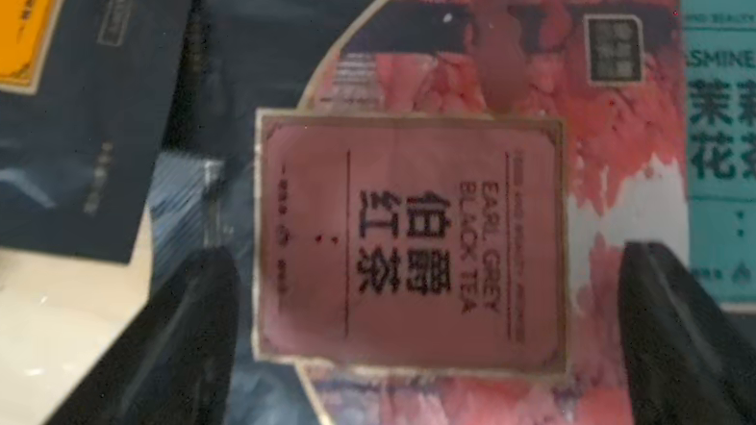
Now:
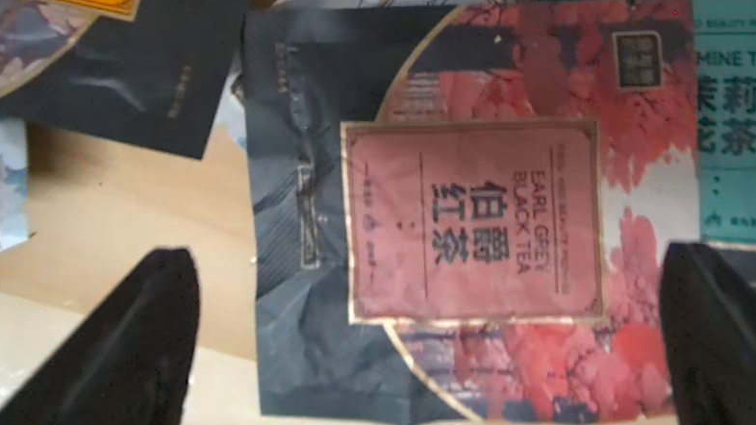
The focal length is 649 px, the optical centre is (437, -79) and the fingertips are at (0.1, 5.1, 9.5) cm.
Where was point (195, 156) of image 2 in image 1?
[121, 260]
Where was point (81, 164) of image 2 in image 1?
out of view
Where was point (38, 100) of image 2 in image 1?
out of view
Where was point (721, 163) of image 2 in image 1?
[743, 193]
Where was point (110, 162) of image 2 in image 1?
[13, 263]
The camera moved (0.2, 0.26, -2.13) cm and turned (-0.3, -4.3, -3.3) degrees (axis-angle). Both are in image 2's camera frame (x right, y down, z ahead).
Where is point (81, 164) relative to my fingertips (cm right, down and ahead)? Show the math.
Match in image 1: out of view, so can't triangulate
Depth: about 14.8 cm
Right of the camera: about -8.1 cm
Down from the camera: about 5.2 cm
From the fingertips = (right, down, depth) - fingertips = (-8.1, 5.2, 14.8) - (0.1, 5.1, 9.5) = (-8.2, 0.1, 5.3) cm
Between the fingers? no
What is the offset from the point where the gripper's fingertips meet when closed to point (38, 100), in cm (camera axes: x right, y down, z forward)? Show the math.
Match in image 1: out of view, so can't triangulate
Depth: about 13.0 cm
Right of the camera: about -8.0 cm
Down from the camera: about 3.3 cm
From the fingertips = (right, down, depth) - fingertips = (-8.0, 3.3, 13.0) - (0.1, 5.1, 9.5) = (-8.1, -1.8, 3.5) cm
Between the fingers? no
